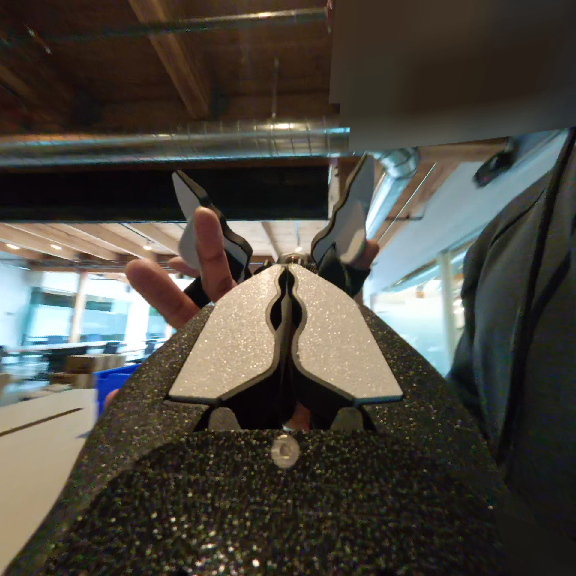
- At what distance from the camera does point x=224, y=330 appear?
- 8.5 centimeters.
- From this vantage point, how far off is point x=88, y=53?
- About 188.3 centimeters from the camera.
- Can you tell how far point x=149, y=54 is from the camera?
- Point x=149, y=54 sits about 187.9 centimeters away.
- Next, the distance between point x=255, y=133 and point x=572, y=448.
- My estimate is 199.0 centimeters.
- Does point x=563, y=419 lie beyond 6.8 centimeters of the camera?
- yes
- Compare point x=106, y=384 with point x=572, y=448: which one is closer to the camera?
- Point x=572, y=448 is the nearer one.
- How far into the scene is point x=255, y=133, counting from the camera?
- That's 169.5 centimeters.
